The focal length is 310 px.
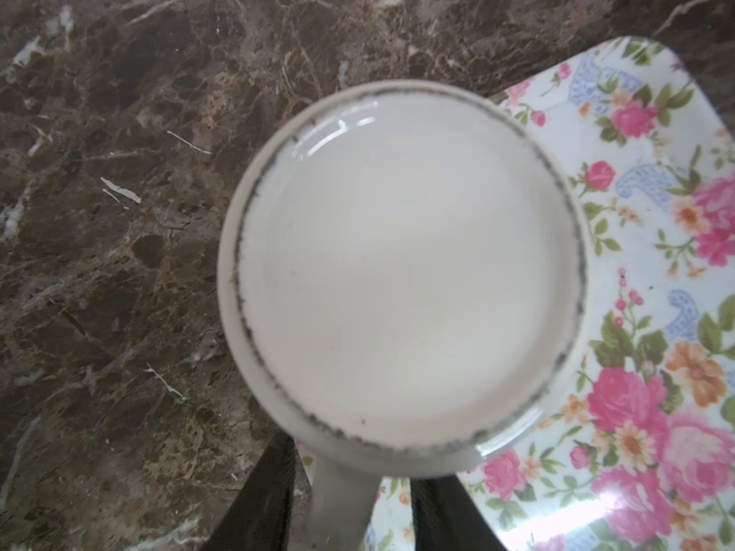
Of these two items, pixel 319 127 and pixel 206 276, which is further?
pixel 206 276

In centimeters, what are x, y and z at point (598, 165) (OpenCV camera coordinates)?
(10.8, -4.8, 15.1)

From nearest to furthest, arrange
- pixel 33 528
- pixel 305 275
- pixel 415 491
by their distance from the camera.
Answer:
pixel 305 275 < pixel 415 491 < pixel 33 528

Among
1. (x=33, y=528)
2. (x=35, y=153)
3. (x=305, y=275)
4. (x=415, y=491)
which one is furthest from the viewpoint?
(x=35, y=153)

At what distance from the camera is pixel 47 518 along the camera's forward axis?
133mm

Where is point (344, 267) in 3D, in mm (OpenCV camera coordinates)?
(-5, -2, 62)

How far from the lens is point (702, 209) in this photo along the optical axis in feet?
0.485

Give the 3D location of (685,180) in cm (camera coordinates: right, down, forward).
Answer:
(14.5, -4.1, 14.9)

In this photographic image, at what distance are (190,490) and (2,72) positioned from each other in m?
0.237

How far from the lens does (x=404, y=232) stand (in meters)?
0.063

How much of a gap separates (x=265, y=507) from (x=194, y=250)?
0.399 ft

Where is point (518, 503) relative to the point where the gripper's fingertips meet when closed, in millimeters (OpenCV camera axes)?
(68, 37, 37)

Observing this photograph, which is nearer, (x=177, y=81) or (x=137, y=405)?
(x=137, y=405)

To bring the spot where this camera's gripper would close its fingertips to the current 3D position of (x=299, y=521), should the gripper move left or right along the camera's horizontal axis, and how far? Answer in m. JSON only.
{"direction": "left", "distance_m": 0.024}

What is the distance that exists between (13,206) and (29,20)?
0.344 feet

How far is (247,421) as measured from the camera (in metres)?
0.139

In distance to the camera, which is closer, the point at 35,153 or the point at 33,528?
the point at 33,528

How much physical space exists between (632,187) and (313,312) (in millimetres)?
166

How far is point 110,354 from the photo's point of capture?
14.3 cm

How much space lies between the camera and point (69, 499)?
134mm

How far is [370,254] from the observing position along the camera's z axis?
0.206 ft

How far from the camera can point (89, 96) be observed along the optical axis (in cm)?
16.1

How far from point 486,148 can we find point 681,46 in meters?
0.181

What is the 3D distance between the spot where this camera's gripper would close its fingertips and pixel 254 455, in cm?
6.8

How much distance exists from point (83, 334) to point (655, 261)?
0.886ft

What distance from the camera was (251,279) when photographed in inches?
2.44

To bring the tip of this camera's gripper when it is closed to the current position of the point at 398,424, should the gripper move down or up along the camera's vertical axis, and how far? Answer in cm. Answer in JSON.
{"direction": "up", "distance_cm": 2.5}
